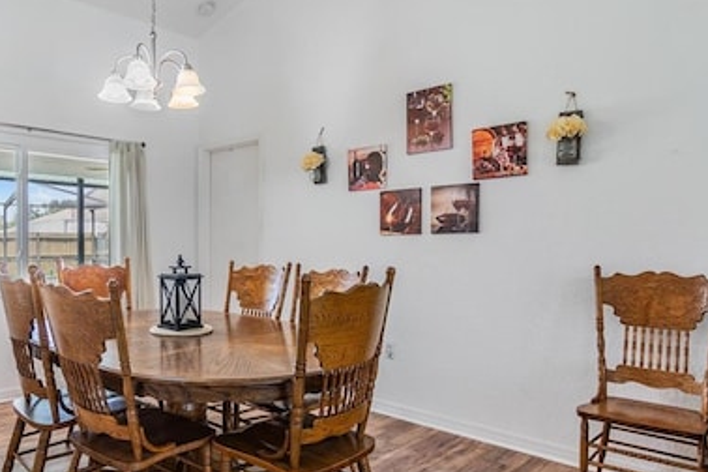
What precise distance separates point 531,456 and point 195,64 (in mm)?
4269

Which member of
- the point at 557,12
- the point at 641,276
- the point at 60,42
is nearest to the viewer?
the point at 641,276

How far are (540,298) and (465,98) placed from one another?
4.25ft

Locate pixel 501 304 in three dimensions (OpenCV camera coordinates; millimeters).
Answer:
(849, 419, 3477)

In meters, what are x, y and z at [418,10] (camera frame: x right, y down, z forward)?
(0.39, -1.48, 3.84)

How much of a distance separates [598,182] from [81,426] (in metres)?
2.80

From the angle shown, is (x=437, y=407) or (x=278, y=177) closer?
(x=437, y=407)

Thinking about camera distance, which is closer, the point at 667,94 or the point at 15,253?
the point at 667,94

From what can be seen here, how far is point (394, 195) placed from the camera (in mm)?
3886

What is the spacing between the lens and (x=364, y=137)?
4059 millimetres

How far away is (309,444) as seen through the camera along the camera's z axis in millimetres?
1927

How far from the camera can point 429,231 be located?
374cm

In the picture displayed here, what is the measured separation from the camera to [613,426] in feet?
8.74

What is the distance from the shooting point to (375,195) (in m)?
3.98

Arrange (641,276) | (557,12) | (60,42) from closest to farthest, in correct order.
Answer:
1. (641,276)
2. (557,12)
3. (60,42)

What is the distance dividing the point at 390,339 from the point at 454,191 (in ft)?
3.62

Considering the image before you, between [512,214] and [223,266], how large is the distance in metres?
2.67

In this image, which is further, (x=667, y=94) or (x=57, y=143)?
(x=57, y=143)

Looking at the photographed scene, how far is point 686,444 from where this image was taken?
283 centimetres

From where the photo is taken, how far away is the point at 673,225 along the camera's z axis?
3001mm

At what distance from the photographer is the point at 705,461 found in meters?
2.37

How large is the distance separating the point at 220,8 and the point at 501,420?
3.94 meters

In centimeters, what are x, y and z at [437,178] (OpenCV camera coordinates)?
(51, -36, 372)
